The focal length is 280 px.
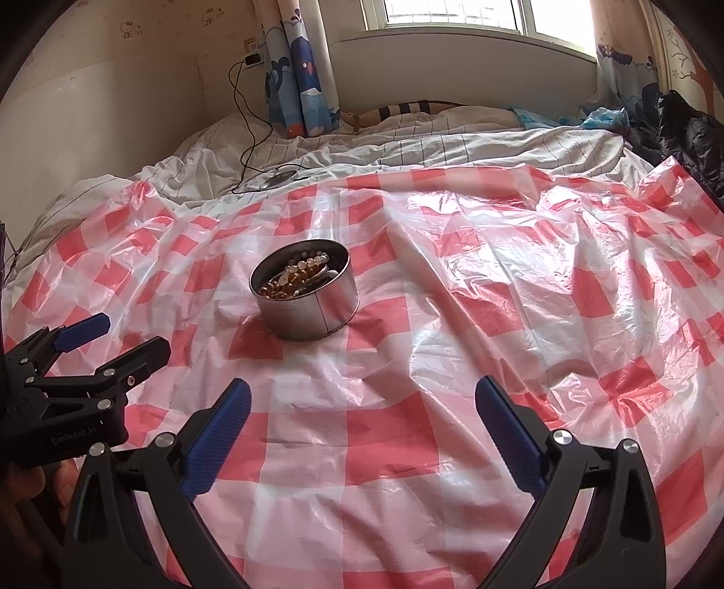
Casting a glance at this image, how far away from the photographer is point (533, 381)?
0.166 m

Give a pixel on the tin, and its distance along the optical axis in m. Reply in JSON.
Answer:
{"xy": [312, 308], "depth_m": 0.224}

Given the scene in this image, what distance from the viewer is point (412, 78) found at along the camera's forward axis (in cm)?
77.2

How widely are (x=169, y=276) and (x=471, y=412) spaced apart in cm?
41.2

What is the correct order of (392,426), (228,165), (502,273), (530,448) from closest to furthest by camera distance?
(530,448)
(392,426)
(502,273)
(228,165)

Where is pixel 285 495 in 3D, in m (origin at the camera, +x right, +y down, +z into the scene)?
(-0.048, 0.117, 0.136)

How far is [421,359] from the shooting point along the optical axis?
190mm

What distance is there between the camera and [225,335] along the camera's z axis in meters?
0.250

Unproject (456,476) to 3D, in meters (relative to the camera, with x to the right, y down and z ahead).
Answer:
(0.049, 0.091, 0.120)

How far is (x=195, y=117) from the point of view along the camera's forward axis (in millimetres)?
830

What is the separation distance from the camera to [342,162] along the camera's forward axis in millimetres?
672

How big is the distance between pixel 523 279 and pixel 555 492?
22.2 centimetres

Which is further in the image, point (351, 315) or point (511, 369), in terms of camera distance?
point (351, 315)

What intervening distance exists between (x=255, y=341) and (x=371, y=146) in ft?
2.134

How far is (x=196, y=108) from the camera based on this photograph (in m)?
0.822

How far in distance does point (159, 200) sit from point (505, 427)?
669 mm

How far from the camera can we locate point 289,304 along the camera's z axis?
8.55 inches

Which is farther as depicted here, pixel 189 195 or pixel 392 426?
pixel 189 195
